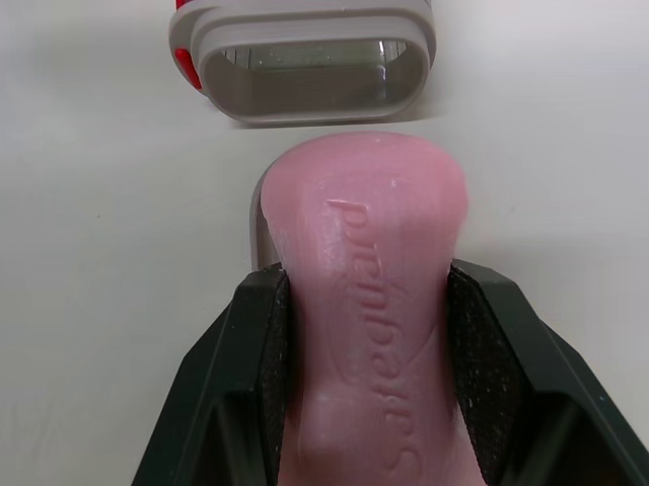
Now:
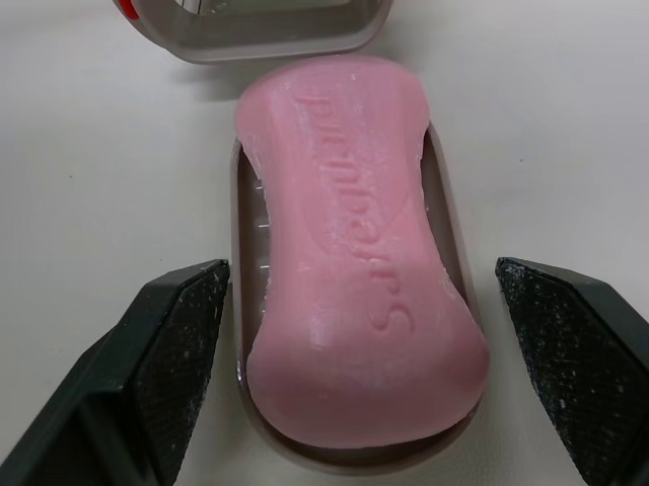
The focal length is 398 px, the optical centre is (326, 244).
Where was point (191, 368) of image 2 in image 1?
on the gripper
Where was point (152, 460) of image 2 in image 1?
on the gripper
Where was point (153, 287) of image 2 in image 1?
on the gripper
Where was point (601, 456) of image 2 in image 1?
on the gripper
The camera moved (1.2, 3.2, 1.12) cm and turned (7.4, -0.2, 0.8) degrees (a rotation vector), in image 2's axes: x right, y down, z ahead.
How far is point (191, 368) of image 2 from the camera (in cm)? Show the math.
Same point in image 1: it moves with the camera, so can't triangulate
Depth ≈ 7.4 cm
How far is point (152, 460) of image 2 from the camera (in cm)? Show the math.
Same point in image 1: it moves with the camera, so can't triangulate
Depth ≈ 6.2 cm
